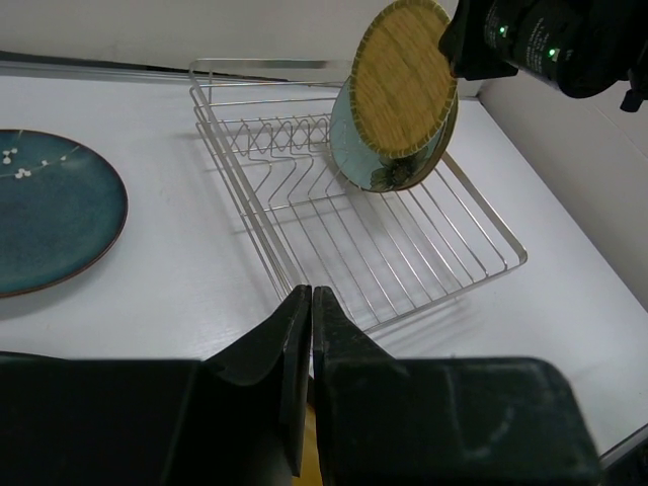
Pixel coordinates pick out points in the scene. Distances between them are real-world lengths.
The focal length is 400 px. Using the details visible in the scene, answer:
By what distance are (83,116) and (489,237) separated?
0.634 metres

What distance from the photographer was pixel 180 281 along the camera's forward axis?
1.440ft

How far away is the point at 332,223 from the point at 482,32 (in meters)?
0.314

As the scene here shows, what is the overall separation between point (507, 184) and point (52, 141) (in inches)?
29.48

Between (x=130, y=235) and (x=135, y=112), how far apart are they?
21.2 centimetres

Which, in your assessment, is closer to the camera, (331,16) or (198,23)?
(198,23)

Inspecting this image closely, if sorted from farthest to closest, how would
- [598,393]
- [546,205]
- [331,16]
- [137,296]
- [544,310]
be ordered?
1. [546,205]
2. [331,16]
3. [544,310]
4. [598,393]
5. [137,296]

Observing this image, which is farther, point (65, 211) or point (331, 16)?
point (331, 16)

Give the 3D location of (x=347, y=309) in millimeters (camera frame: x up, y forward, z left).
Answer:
(-75, 493, -26)

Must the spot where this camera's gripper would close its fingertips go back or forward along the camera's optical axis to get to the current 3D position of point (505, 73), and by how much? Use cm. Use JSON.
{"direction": "forward", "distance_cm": 18.1}

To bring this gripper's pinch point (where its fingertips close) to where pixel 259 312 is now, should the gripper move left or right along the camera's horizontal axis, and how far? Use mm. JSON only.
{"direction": "left", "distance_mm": 71}

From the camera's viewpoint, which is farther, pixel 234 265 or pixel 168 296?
pixel 234 265

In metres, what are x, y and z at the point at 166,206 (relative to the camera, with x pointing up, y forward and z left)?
(0.053, 0.488, 0.198)

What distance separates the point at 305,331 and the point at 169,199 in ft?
1.459

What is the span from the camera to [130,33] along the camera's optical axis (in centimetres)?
56.6

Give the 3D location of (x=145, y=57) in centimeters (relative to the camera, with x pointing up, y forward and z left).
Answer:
(29.4, 60.1, 27.9)

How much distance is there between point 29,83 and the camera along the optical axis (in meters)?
0.520

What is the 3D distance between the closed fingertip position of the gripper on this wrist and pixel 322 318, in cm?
4.4

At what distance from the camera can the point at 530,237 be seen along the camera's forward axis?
70.5cm

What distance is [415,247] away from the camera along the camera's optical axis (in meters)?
0.594

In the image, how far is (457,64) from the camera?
1.064 feet

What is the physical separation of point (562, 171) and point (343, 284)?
616mm

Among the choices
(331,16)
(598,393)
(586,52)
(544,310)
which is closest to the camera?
(586,52)

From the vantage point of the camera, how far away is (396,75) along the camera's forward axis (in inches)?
18.56

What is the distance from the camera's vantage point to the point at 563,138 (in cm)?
82.6

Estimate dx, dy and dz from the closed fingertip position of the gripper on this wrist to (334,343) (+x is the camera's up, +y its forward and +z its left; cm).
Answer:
(-0.5, -6.2, -0.8)

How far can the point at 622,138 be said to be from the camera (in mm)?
731
